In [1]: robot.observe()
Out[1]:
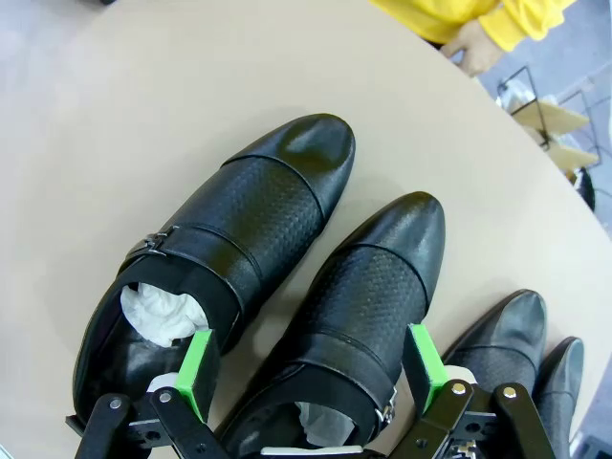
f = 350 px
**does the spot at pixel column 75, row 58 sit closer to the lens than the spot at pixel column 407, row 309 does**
no

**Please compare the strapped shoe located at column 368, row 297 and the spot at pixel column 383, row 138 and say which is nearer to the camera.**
the strapped shoe located at column 368, row 297

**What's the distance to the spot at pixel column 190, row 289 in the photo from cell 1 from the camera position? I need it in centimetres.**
16.3 centimeters

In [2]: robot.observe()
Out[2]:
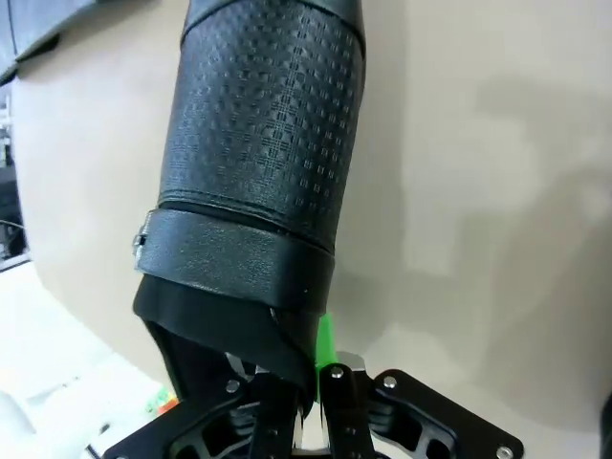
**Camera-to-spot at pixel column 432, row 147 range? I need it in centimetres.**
15.6 centimeters

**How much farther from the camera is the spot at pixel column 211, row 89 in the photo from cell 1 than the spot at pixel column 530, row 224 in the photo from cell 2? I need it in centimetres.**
12.9 centimeters

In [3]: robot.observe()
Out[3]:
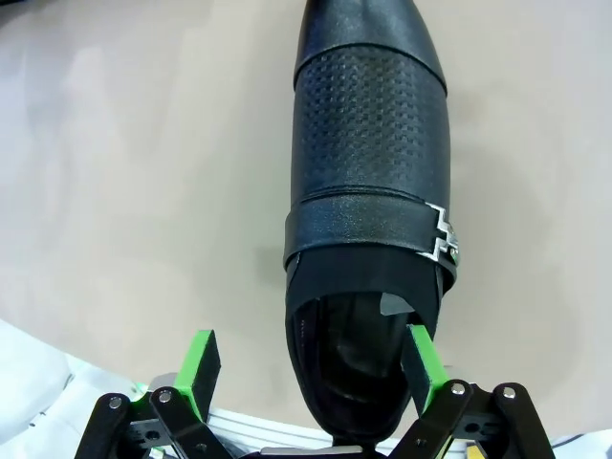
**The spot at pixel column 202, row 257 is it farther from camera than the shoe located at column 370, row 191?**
yes

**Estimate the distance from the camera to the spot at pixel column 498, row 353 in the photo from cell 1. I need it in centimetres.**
23.8 centimeters

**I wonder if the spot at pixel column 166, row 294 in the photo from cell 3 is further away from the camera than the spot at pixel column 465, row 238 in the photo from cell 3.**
yes

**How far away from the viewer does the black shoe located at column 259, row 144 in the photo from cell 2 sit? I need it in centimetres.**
10.0 centimeters

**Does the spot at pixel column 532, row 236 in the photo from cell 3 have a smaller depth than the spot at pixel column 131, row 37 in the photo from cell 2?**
yes

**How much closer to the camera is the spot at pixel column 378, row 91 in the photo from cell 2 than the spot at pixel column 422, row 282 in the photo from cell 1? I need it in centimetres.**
6.9 centimeters

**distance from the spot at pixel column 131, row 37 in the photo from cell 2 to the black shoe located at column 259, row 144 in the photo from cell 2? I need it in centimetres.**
23.8 centimeters

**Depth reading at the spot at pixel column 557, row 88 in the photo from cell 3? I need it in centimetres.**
16.8 centimeters

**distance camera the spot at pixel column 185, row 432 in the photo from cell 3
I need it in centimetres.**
7.7 centimeters

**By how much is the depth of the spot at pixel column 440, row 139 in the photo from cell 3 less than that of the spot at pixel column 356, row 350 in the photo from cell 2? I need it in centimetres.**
6.1 centimeters

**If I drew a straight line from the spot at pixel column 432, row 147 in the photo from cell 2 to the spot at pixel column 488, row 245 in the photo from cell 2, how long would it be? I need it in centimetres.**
5.5 centimeters

